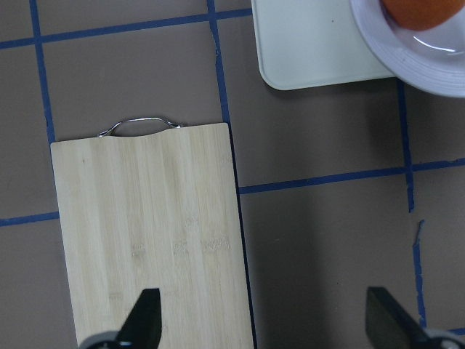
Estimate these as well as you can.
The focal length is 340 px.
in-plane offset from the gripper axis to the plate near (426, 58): 20.7 cm right, 16.7 cm up
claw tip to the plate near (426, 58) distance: 35.7 cm
